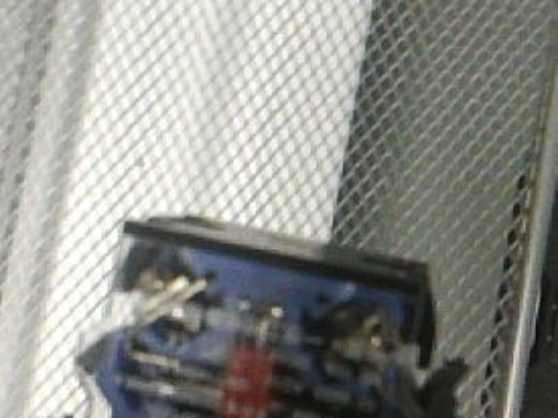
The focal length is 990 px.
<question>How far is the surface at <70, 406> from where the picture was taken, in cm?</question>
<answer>Somewhere near 31.8 cm.</answer>
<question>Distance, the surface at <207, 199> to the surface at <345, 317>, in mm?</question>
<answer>~218 mm</answer>
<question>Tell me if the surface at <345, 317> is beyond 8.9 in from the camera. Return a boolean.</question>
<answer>False</answer>
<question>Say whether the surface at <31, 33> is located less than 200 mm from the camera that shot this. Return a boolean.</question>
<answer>False</answer>
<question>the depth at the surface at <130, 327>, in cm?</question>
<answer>11.0 cm from the camera.</answer>
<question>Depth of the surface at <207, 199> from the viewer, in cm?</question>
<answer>About 32.3 cm.</answer>
